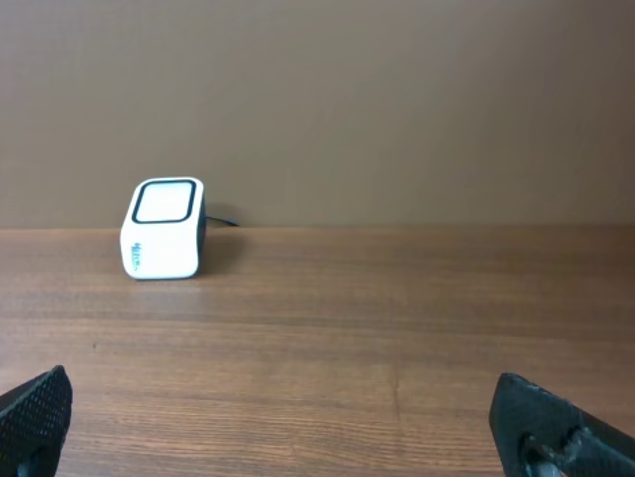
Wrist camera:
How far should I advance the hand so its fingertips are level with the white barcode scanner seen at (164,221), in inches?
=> 15.8 in.
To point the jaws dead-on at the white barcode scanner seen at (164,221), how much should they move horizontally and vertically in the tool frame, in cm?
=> 14.0 cm to the left, 13.0 cm down.
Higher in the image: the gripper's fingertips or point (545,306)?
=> Point (545,306).
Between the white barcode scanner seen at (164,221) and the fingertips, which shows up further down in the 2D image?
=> The fingertips.
